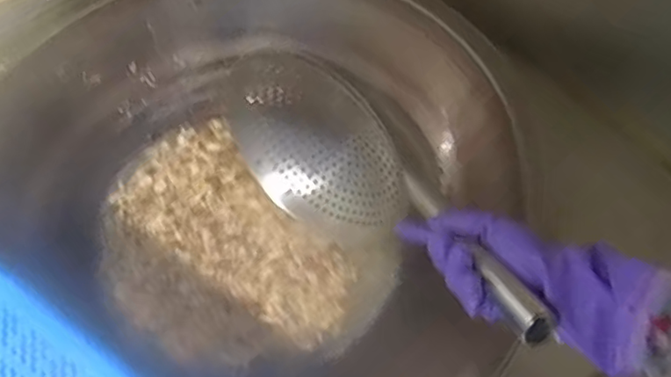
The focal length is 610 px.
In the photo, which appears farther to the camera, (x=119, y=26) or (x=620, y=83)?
(x=119, y=26)

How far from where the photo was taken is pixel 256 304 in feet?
2.81

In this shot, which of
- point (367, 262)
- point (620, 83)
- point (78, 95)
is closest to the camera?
point (620, 83)

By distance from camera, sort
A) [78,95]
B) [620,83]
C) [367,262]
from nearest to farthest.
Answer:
[620,83]
[367,262]
[78,95]

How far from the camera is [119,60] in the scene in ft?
3.23

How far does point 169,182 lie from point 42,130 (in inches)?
7.99

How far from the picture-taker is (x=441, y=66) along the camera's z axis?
34.53 inches

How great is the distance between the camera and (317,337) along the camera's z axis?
32.88 inches

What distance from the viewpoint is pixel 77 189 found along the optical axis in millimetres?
956

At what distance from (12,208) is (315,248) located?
442mm

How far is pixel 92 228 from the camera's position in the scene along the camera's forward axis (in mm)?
960

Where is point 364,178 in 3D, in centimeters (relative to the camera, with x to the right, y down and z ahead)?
(3.8, -1.3, 81.1)

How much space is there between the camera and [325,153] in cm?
83.0

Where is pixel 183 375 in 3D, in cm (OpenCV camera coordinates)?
(-20.7, 25.4, 82.8)

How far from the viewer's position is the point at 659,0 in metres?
0.66

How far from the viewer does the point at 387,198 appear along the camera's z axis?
77.9 centimetres

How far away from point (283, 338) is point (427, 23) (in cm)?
48.7

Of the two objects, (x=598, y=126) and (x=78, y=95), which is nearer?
(x=598, y=126)

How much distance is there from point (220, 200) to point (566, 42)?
21.27 inches

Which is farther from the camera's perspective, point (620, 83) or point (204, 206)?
point (204, 206)

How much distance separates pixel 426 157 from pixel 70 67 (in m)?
0.57

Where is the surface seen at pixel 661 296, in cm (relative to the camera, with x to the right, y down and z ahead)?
(23.7, 7.8, 44.6)

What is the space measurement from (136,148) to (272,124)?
0.999 ft
